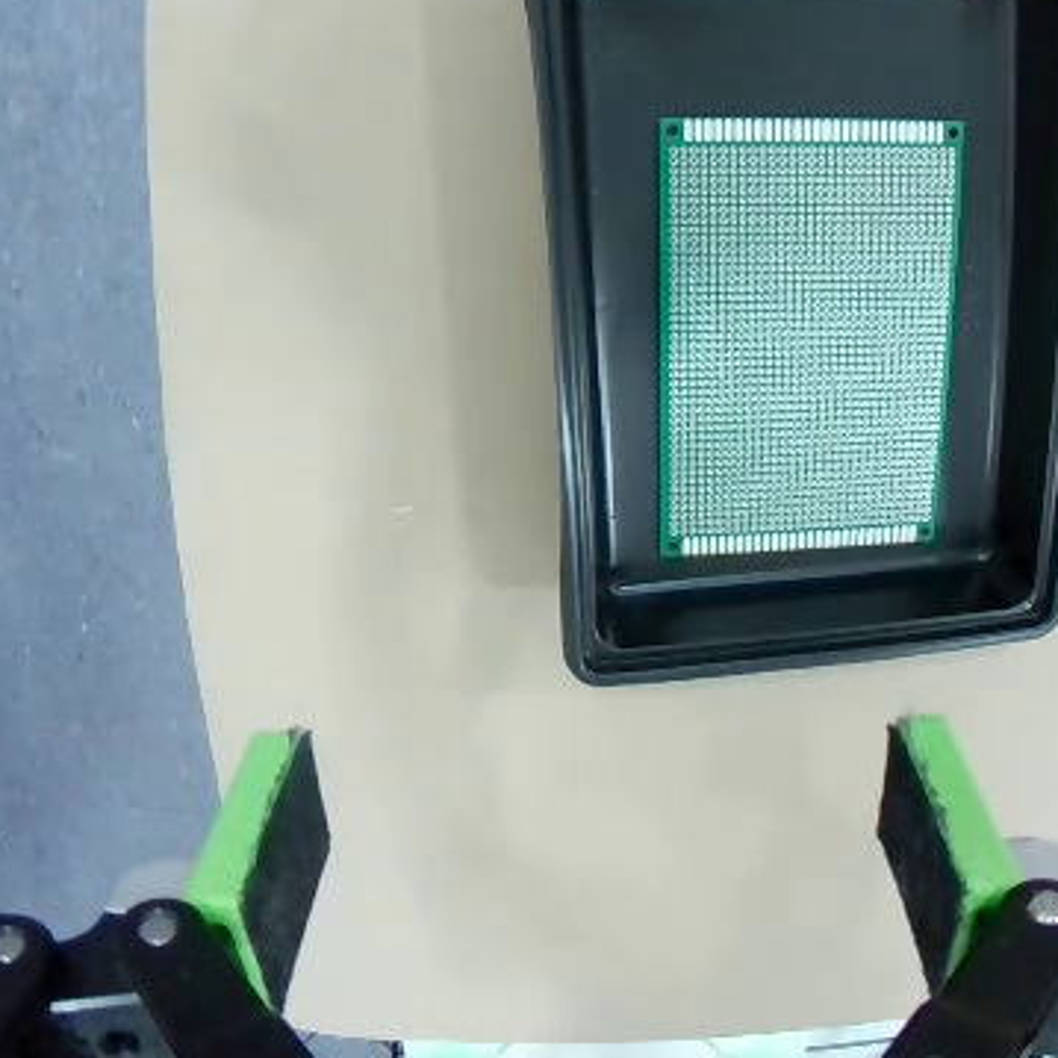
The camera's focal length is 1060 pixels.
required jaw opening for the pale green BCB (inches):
3.1
